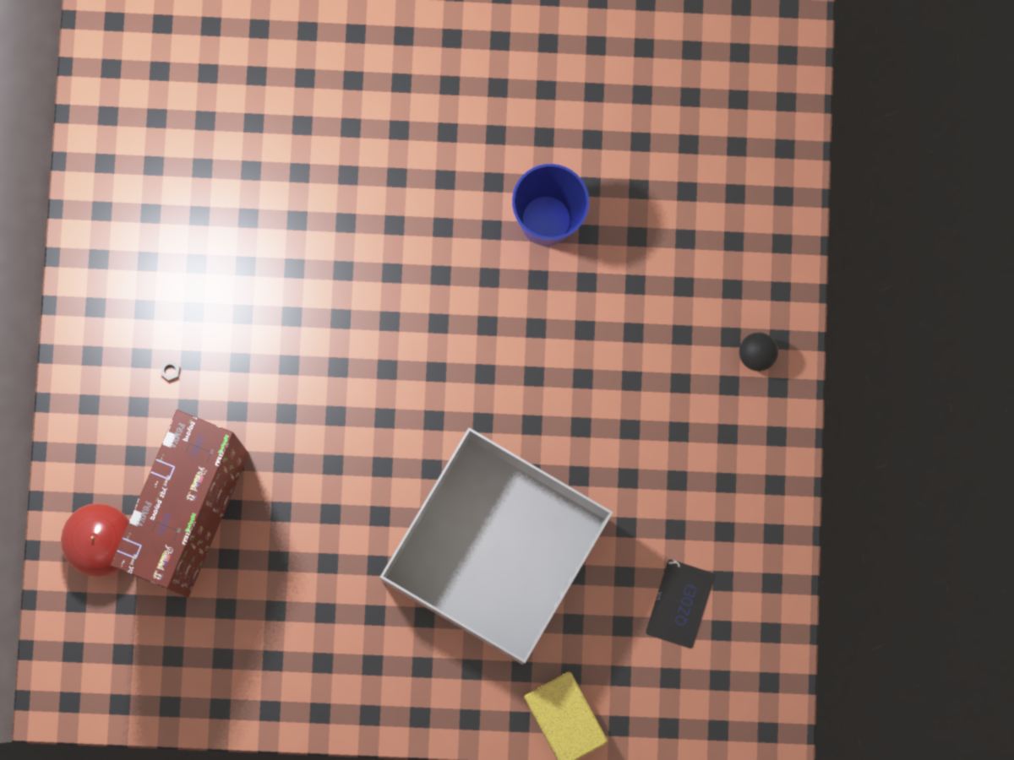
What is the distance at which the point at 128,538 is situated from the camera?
2471 mm

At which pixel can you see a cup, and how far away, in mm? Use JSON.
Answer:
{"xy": [549, 203], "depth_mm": 2743}

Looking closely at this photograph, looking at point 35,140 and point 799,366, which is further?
point 35,140

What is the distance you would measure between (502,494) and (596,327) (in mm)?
212

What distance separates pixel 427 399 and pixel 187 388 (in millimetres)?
263

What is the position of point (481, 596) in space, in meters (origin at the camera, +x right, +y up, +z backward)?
(-0.028, -0.235, -2.687)

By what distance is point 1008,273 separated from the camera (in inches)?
144.56

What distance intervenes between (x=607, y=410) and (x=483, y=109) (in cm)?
36.3

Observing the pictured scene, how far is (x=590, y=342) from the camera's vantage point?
8.953ft

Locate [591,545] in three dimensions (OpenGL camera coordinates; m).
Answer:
(0.088, -0.175, -2.611)

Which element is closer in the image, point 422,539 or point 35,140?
point 422,539

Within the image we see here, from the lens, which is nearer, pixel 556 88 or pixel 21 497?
pixel 556 88

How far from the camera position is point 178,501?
247.7 centimetres

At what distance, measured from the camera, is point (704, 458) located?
8.911 feet

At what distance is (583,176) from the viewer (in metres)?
2.753

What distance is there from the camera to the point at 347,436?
270.8 centimetres

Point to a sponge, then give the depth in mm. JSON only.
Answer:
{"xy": [565, 719], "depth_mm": 2642}

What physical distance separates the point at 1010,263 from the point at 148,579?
1676 millimetres

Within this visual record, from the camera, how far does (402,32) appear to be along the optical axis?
9.080 ft
